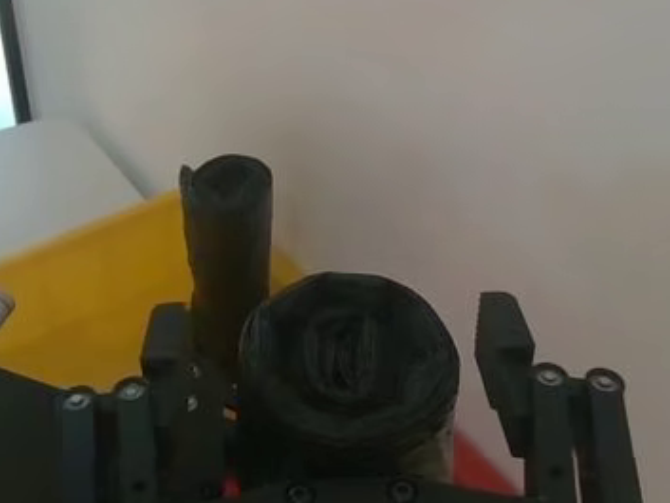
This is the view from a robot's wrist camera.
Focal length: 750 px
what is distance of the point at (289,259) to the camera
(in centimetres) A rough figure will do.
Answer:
47cm
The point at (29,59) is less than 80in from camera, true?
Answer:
Yes
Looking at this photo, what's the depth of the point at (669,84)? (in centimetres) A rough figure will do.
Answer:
23cm
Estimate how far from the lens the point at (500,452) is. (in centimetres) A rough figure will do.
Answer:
37cm
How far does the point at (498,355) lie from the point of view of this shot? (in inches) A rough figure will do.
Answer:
6in
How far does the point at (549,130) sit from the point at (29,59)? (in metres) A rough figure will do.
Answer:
0.71m
